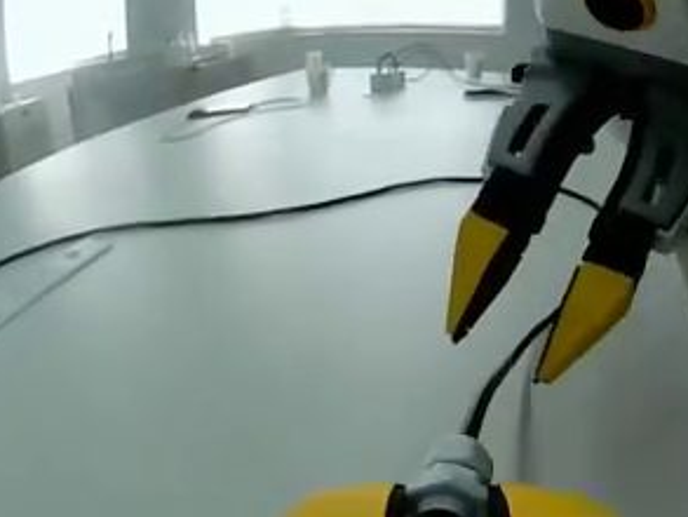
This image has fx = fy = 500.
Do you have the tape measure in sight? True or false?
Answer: False.
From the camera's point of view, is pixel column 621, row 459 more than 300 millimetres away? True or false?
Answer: False.
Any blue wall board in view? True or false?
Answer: False.
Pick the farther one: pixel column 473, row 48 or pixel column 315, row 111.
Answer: pixel column 473, row 48
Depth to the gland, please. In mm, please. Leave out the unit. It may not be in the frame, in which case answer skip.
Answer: 114
